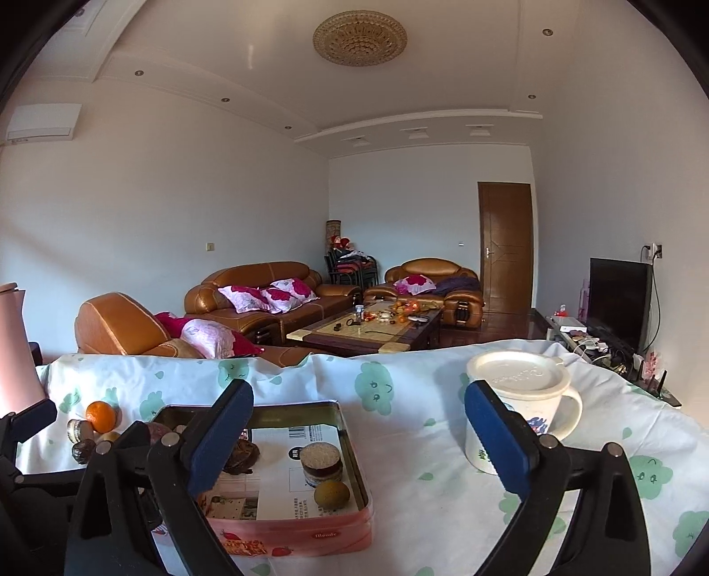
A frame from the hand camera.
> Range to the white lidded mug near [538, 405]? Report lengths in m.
0.16 meters
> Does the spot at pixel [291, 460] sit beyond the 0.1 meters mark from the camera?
yes
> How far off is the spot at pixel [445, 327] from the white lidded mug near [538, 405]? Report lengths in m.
3.27 meters
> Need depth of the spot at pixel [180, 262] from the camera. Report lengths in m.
2.29 meters
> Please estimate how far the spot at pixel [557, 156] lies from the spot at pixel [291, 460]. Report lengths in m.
3.85 meters
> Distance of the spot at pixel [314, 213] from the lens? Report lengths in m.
4.37 meters
